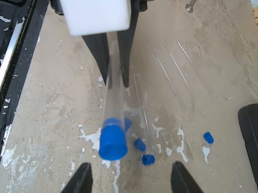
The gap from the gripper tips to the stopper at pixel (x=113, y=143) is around 2 cm.
